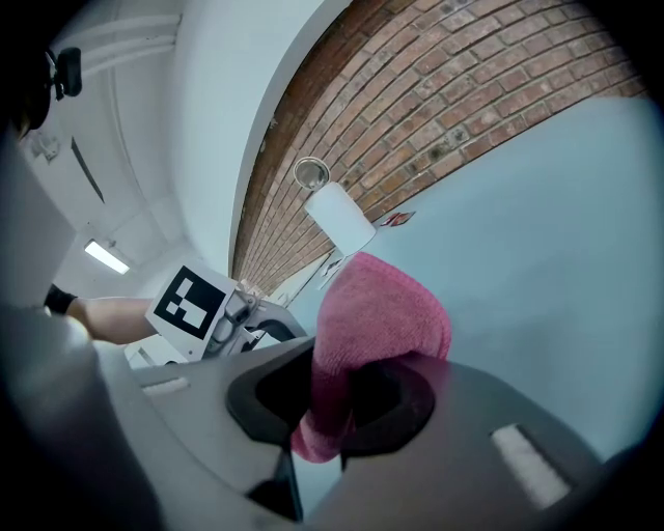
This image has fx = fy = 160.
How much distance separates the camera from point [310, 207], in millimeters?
463 millimeters.
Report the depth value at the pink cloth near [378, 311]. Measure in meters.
0.09 meters.
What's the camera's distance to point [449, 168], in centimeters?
39 centimeters.
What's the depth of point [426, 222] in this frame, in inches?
12 inches.
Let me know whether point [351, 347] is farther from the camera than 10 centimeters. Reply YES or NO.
NO.
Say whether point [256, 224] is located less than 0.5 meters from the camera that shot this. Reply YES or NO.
NO.
